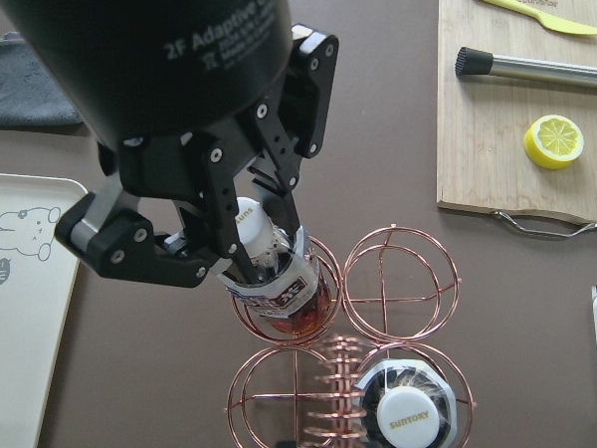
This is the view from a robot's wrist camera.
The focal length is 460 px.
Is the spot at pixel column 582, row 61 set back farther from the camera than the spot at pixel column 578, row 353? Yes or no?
Yes
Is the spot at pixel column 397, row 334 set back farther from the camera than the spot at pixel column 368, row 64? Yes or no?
No
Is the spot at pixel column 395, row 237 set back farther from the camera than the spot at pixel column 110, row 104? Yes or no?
Yes
